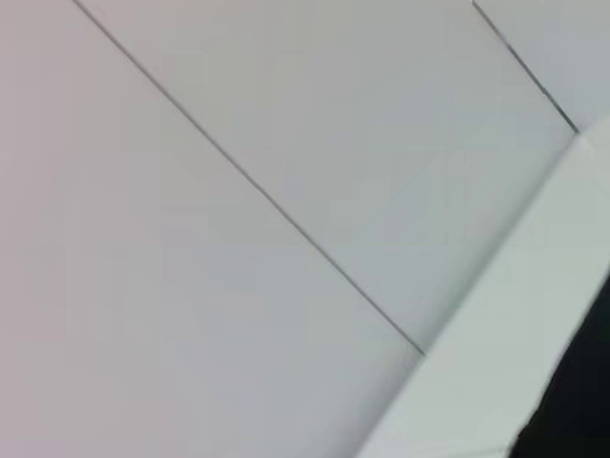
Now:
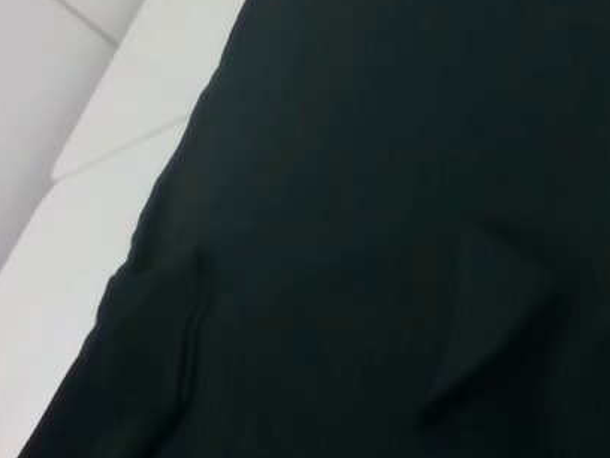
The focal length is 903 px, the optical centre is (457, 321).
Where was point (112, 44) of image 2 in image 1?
[418, 350]
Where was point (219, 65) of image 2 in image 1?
[536, 402]
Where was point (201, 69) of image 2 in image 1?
[515, 400]
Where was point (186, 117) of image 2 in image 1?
[498, 448]
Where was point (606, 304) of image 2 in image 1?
out of view
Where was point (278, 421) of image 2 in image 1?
out of view
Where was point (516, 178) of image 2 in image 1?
out of view
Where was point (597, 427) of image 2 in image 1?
out of view
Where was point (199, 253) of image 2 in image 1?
out of view
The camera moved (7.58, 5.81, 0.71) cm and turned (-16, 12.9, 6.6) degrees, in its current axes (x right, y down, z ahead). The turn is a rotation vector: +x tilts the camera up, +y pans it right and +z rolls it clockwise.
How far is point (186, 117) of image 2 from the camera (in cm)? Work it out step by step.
Same point in image 1: (498, 448)
Lens distortion: small
Without the rotation = (498, 448) rotated by (16, -12.9, -6.6) degrees = (292, 200)
Shift in x = 292 - 186 = 106 px
Pixels from centre = 292 - 457 = -165 px
Depth = (focal length * move right - pixels from centre * move ahead) / shift = (903 * 7.58 - (-165) * 0.71) / 106 = (6844.74 - (-117.15)) / 106 = 6961.89 / 106 = 65.7 cm
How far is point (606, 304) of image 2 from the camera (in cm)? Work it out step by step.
Same point in image 1: out of view, so can't triangulate
Depth ~ 29.3 cm
